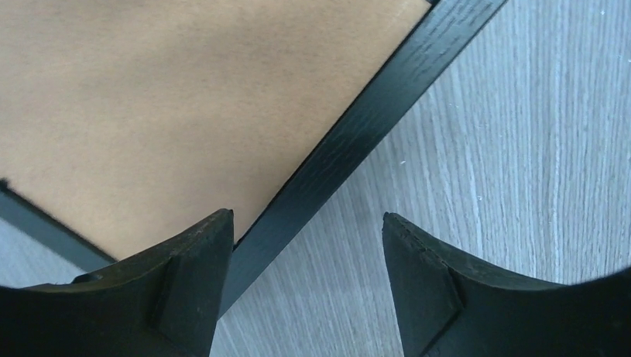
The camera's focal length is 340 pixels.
Input: What's the depth to the spot at <191, 81>?
Output: 143 millimeters
Input: Distance, the spot at <471, 48> to the spot at <191, 81>?
Output: 120 millimeters
Input: what is distance of the spot at <169, 80> to the camera
Output: 144 millimeters
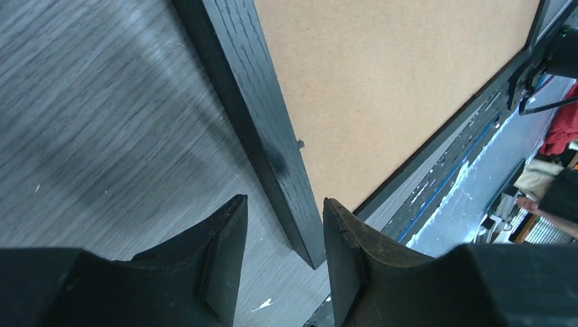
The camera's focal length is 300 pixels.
Input: What's the depth to the spot at <330, 13>?
Output: 134 millimeters
Input: Distance, the spot at <371, 187> to the spot at <182, 44>?
Output: 178 millimeters
Input: what is distance of the spot at <300, 133> to the camera
Output: 158 millimeters
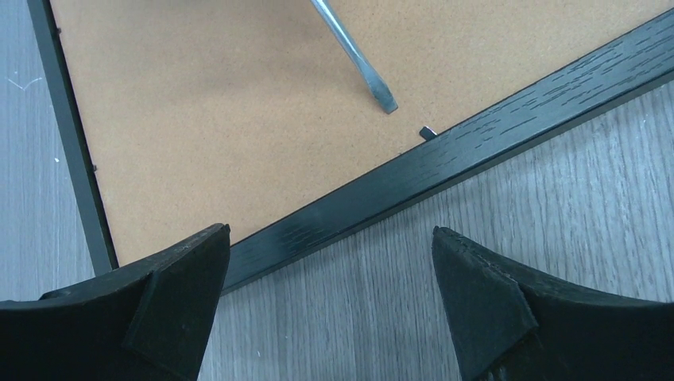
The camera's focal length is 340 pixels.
Input: What's the depth to the spot at <615, 247>?
Output: 131 millimeters
Input: Distance, the spot at <63, 248> to the spot at <18, 183>?
Output: 94 millimeters
Input: what is distance of the spot at <239, 231> to the camera
Output: 182 millimeters
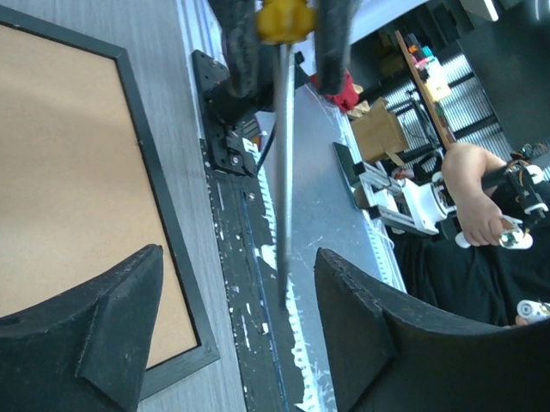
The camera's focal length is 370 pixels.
Input: What's the depth to the spot at <491, 42>?
Output: 3691 millimeters
Input: Distance, the spot at <157, 139> to the spot at <114, 304>?
Output: 358 millimeters
Input: what is distance of the spot at <522, 172> to the camera
Output: 915 millimeters
